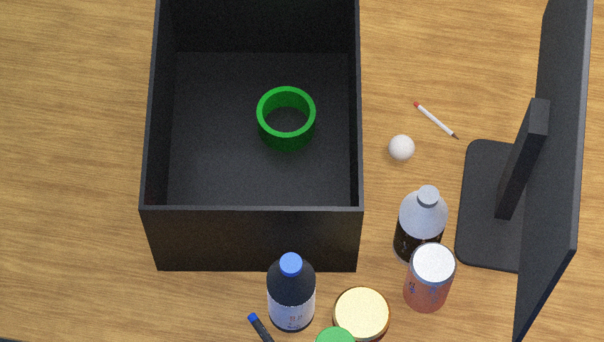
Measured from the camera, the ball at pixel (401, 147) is 1.64 m away.
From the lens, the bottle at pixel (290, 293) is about 1.42 m away.
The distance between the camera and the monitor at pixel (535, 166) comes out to 1.45 m.
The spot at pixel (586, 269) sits 1.59 m from the camera.
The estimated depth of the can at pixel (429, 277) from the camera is 1.46 m.
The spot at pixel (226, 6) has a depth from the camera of 1.65 m.
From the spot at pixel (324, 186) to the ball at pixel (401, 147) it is 0.13 m.
